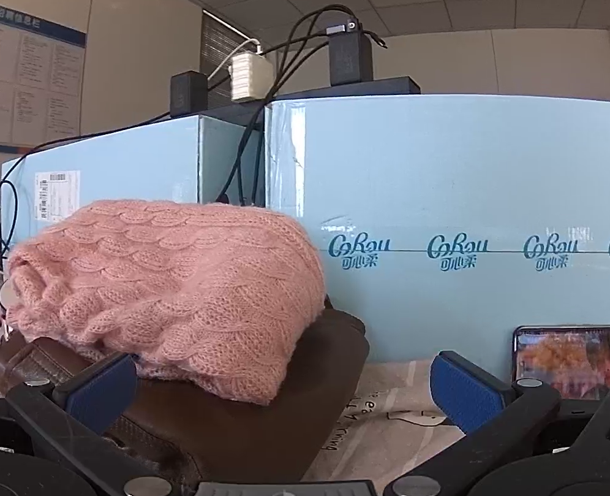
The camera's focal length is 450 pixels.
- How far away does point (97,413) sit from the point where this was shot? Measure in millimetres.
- Measured from the camera, point (97,413) is 101 millimetres away.
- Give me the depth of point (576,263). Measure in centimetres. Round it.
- The z-distance from the camera to point (576,263) is 36 centimetres.
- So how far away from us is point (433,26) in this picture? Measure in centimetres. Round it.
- The range from the camera to point (433,26) is 368 centimetres.
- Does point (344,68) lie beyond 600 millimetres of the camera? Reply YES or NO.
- NO
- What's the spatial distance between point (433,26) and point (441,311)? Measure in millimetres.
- The actual distance between point (433,26) and point (441,311) is close to 4014 millimetres.
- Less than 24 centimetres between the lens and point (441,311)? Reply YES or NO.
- NO
